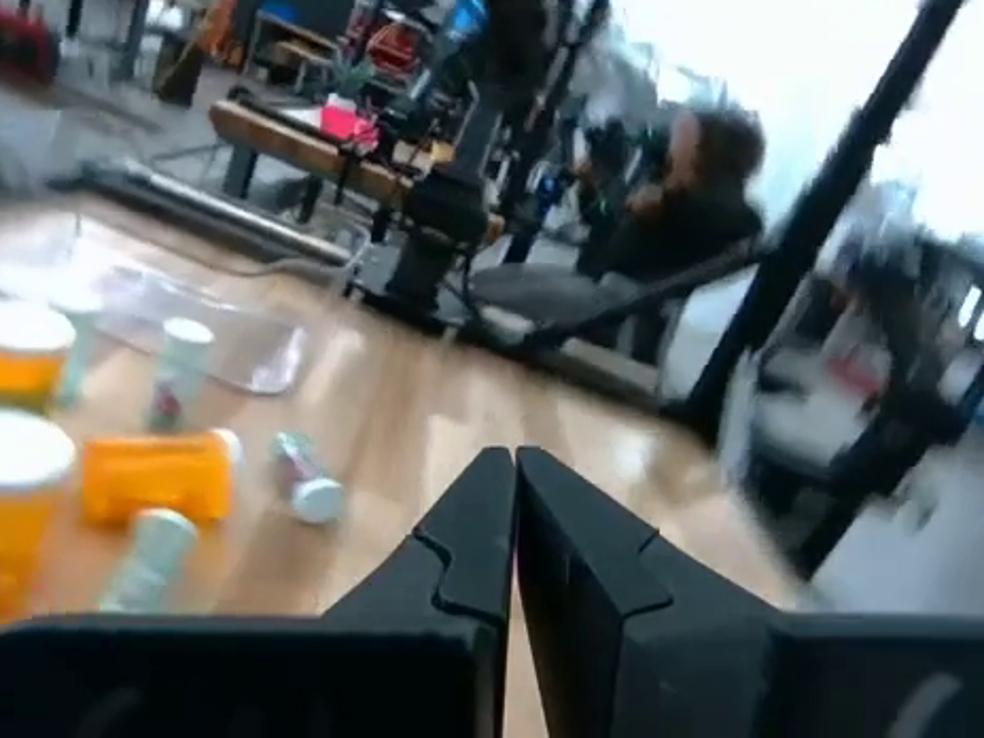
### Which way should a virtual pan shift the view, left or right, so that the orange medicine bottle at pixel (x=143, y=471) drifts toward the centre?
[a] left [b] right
[a] left

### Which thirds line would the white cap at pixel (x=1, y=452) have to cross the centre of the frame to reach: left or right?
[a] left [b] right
[b] right

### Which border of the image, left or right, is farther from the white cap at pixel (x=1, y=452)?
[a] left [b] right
[b] right

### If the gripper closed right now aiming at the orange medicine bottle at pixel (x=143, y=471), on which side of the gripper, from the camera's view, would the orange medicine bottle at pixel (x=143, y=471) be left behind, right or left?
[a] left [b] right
[a] left

